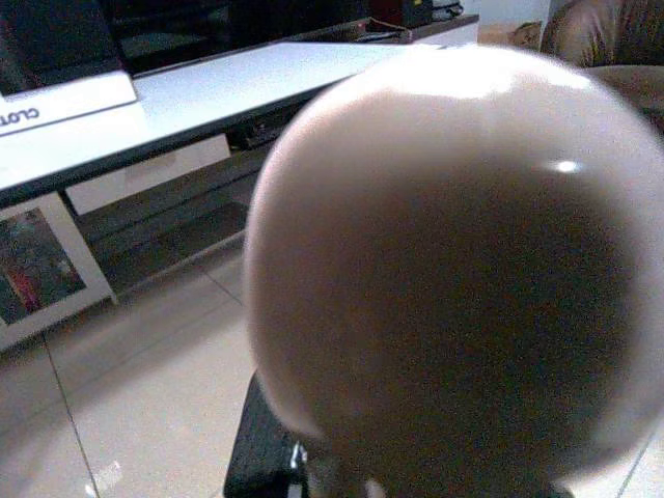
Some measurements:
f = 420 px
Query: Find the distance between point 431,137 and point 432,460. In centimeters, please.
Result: 6.2 centimeters
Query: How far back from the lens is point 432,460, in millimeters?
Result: 84 millimeters
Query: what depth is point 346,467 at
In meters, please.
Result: 0.094 meters
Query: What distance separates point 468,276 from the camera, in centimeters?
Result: 6.9 centimeters
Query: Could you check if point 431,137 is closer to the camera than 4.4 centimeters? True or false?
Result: false
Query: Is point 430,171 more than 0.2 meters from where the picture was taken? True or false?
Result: false
